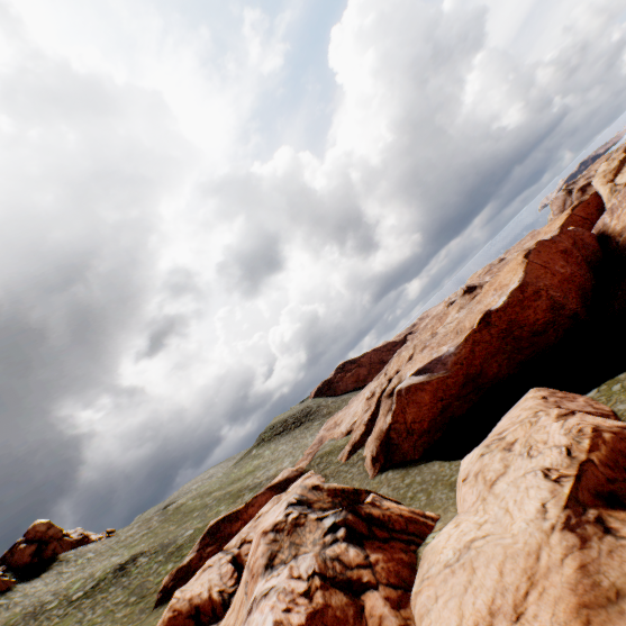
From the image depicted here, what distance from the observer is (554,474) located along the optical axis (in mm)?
14681

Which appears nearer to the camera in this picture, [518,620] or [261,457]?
[518,620]

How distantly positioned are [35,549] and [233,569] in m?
50.3

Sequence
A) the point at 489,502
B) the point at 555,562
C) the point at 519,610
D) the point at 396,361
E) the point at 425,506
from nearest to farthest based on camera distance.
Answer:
the point at 519,610
the point at 555,562
the point at 489,502
the point at 425,506
the point at 396,361

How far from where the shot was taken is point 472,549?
14.1 meters

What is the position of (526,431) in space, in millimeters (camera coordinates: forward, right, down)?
(19256, 11260, 6240)

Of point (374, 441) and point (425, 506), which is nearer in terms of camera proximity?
point (425, 506)

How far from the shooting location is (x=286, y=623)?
13221 millimetres

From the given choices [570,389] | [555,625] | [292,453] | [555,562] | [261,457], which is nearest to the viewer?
[555,625]

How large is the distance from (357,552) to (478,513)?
5881mm

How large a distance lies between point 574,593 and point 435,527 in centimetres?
996

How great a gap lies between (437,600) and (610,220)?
2041 inches

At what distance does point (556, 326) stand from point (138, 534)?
61438 mm

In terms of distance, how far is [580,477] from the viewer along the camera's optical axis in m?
13.9

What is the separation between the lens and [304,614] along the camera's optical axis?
1385cm

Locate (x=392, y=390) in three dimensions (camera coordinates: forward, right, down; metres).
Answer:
(35.72, 7.85, 7.67)

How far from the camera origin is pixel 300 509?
68.2ft

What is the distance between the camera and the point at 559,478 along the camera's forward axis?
14.4m

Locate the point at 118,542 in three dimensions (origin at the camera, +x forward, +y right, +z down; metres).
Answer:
(53.97, -29.12, 34.34)

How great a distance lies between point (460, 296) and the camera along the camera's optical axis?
5668 cm

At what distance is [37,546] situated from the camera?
181ft

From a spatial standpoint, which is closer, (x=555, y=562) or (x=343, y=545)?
(x=555, y=562)

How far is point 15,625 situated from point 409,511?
154 feet
